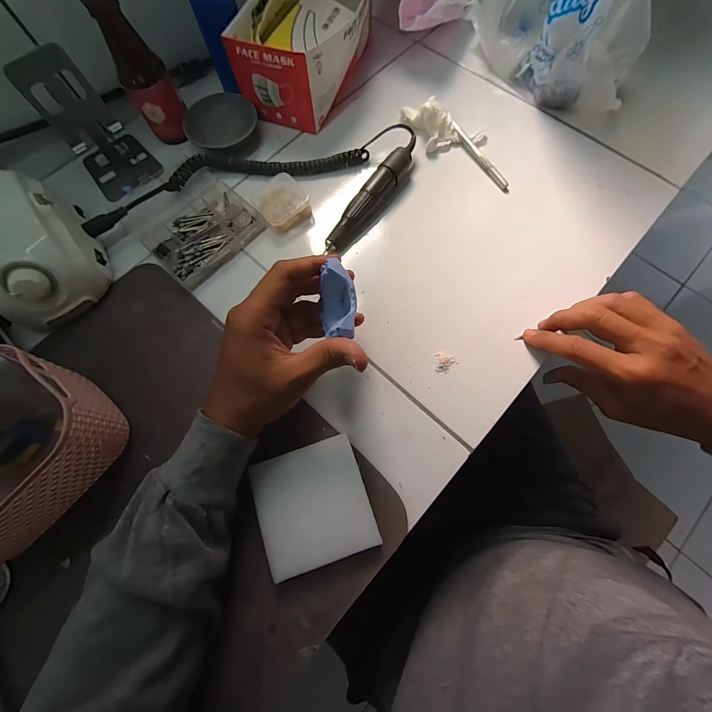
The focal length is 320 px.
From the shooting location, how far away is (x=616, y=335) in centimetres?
27.0

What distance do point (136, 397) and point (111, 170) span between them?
30.6 cm

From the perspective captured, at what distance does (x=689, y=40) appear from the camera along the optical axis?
453 millimetres

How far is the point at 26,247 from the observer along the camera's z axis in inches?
11.75

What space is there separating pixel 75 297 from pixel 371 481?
0.35 metres

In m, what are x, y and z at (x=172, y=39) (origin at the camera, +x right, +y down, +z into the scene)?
(-0.254, -0.438, 0.450)

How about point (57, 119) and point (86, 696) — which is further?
point (57, 119)

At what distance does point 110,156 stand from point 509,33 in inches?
21.01

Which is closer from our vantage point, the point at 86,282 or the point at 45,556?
the point at 45,556

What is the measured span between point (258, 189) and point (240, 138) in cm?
8.4

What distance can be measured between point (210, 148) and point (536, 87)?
1.373ft

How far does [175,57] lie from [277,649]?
713 millimetres

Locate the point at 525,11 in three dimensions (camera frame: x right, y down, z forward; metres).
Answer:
(0.206, -0.421, 0.397)

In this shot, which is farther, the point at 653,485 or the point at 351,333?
the point at 653,485

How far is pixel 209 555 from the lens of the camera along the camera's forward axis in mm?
235

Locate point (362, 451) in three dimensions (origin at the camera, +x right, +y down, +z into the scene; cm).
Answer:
(0.6, 9.0, 30.5)

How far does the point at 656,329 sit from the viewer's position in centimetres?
26.5

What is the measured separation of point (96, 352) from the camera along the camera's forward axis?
338mm

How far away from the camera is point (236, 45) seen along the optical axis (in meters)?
0.35

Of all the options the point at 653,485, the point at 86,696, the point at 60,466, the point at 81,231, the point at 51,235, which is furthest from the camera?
the point at 653,485

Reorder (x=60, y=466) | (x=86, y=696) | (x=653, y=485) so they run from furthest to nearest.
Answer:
(x=653, y=485), (x=60, y=466), (x=86, y=696)

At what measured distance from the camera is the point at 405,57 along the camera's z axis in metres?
0.46

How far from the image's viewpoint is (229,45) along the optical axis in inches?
14.06
